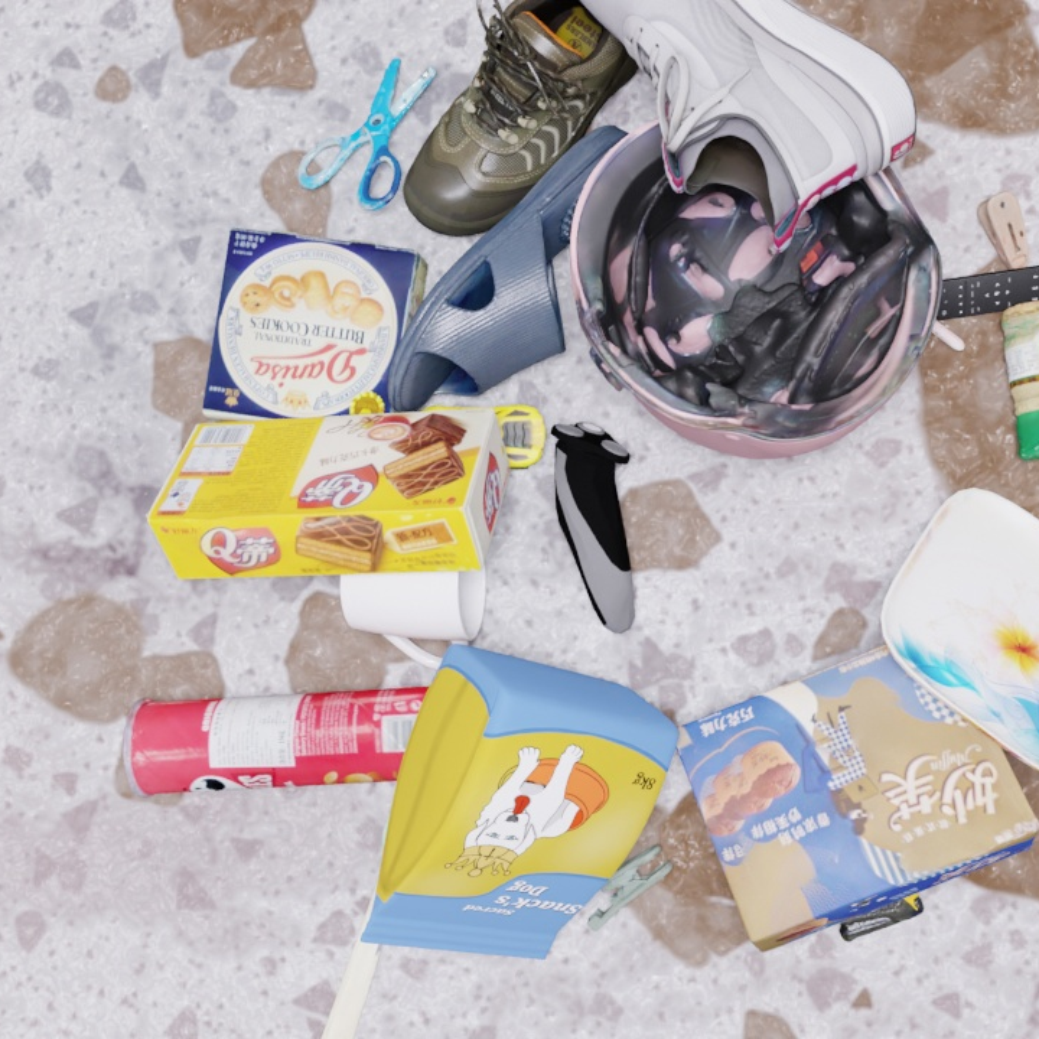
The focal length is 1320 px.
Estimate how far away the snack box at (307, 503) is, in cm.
93.3
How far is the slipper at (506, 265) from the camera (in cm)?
95.1
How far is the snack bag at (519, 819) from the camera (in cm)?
90.6
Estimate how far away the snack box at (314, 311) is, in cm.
99.3
